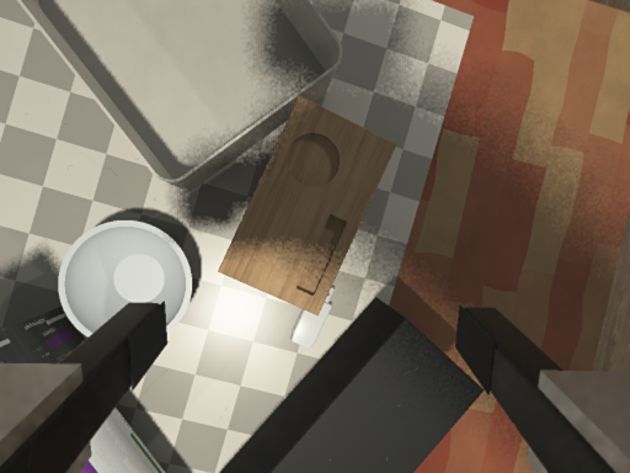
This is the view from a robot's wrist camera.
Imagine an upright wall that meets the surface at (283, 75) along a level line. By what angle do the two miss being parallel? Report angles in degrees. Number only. 90
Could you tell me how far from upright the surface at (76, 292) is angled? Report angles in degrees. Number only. 29
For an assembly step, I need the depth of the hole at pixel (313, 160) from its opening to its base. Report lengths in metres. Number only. 0.003
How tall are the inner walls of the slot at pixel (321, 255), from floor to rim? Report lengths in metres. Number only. 0.005
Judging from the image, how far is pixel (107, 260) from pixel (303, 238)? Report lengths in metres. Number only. 0.145
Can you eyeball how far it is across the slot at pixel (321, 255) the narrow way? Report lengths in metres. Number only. 0.011
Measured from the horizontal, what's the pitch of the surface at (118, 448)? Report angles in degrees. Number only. 69
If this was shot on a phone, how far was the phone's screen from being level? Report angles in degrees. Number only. 7
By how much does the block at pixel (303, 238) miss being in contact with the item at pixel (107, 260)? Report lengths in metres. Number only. 0.023
